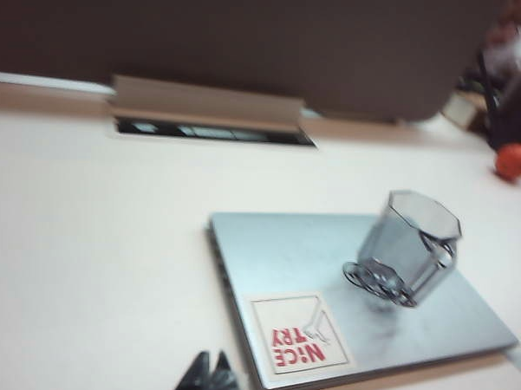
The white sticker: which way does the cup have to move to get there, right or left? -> left
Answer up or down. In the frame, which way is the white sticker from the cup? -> down
